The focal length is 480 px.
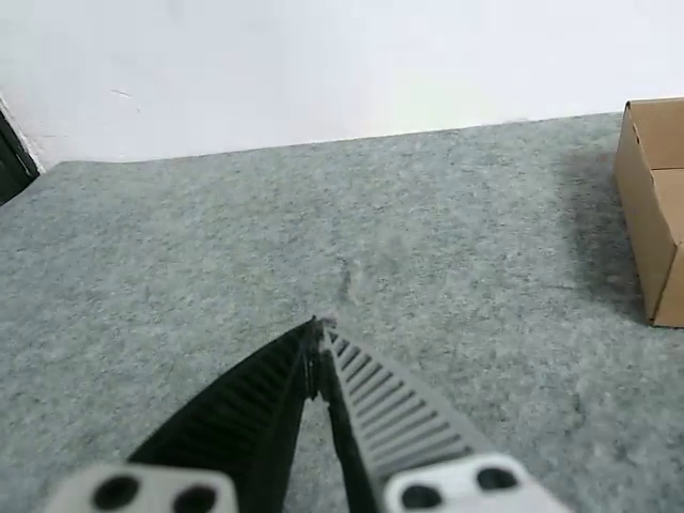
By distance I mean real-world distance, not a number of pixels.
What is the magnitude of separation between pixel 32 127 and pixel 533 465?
1.835 feet

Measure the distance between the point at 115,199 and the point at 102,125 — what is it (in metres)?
0.096

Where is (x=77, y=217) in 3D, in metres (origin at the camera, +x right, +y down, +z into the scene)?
(-0.240, -0.037, 0.439)

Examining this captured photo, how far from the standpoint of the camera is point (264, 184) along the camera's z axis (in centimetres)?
42.7

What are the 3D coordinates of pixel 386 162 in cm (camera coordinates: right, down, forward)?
(3.8, -8.2, 41.6)

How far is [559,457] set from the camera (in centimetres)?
19.5

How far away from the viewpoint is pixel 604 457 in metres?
0.192

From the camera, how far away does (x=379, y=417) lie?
9.4 centimetres

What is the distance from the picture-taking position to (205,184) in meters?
0.448

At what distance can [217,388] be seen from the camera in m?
0.104

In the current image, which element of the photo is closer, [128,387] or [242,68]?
[128,387]

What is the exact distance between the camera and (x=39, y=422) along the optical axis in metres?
0.260

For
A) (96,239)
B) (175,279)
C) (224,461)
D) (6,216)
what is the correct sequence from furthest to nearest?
(6,216)
(96,239)
(175,279)
(224,461)

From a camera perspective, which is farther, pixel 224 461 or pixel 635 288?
pixel 635 288

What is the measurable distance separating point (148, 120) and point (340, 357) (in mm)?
447

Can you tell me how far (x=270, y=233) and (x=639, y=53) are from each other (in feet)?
1.048

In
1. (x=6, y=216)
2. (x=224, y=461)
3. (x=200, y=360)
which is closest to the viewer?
(x=224, y=461)

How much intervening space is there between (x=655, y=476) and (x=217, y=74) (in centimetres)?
42.9

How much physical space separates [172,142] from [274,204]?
0.565ft

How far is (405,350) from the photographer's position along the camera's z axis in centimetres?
25.2

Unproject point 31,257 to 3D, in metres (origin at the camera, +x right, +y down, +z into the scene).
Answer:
(-0.256, -0.001, 0.398)

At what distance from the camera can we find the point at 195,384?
0.262 m

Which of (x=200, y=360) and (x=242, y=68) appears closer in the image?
(x=200, y=360)
